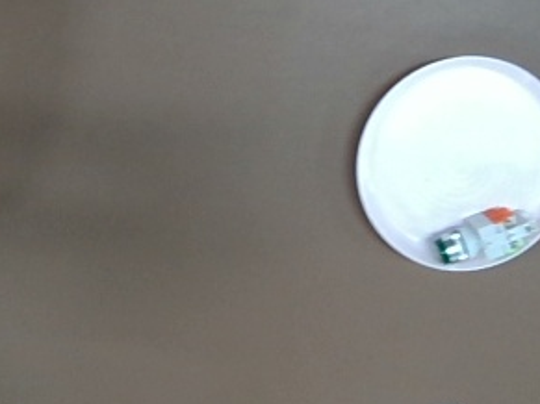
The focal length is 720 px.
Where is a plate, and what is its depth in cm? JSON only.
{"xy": [470, 136], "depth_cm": 61.6}
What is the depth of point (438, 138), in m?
0.616
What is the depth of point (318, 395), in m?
0.659
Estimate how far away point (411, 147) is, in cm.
61.8
